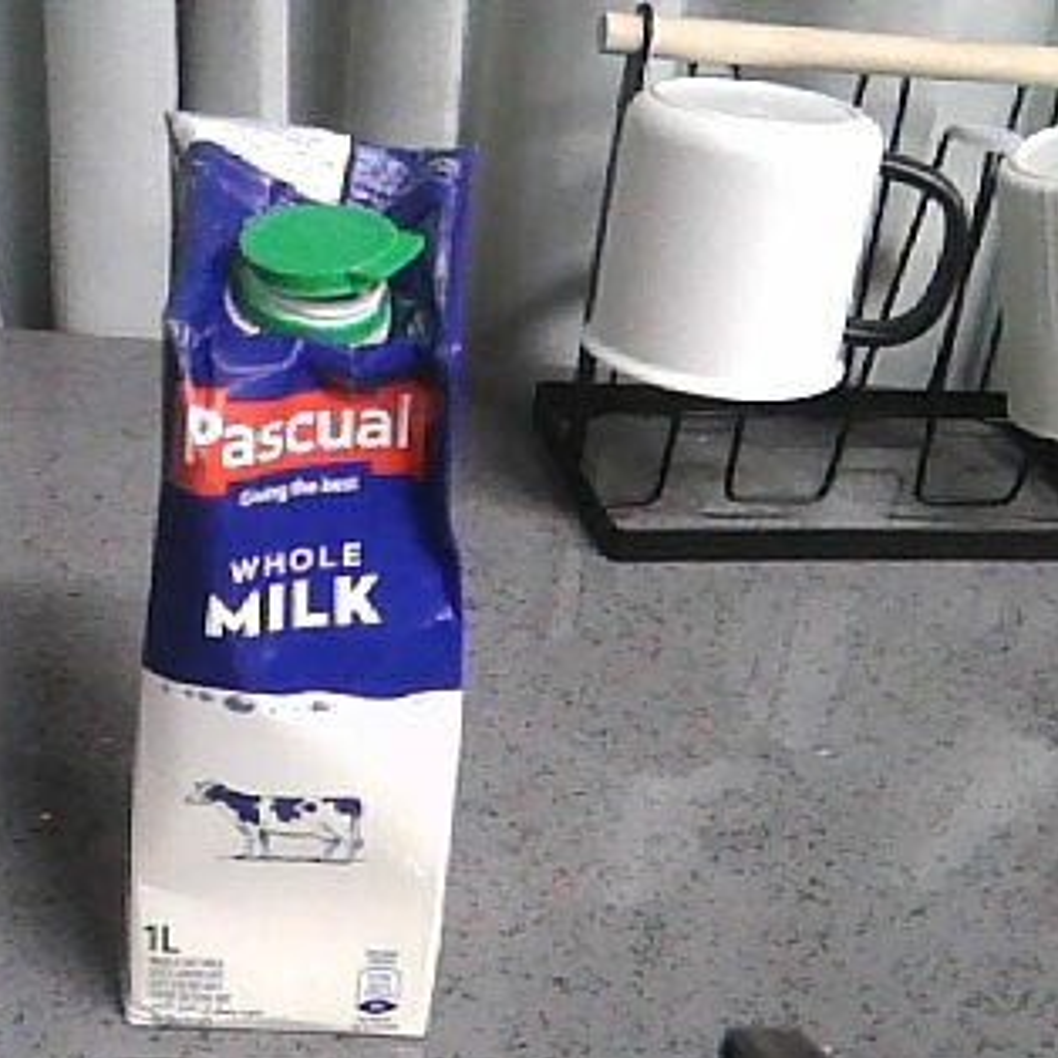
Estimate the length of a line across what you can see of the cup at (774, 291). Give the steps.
True span ≈ 10.2 cm
Endpoints: (755, 398), (811, 93)
Span in pixels = √((811 - 755)² + (398 - 93)²) = 310 px
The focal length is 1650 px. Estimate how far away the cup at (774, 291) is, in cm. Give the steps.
Depth = focal length · true span / span in pixels = 1650 · 10.2 / 310 = 54.3 cm
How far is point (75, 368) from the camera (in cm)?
69.5
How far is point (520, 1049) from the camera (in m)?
0.413
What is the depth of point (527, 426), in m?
0.705
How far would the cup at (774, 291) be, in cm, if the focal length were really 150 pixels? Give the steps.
Depth = focal length · true span / span in pixels = 150 · 10.2 / 310 = 4.9 cm
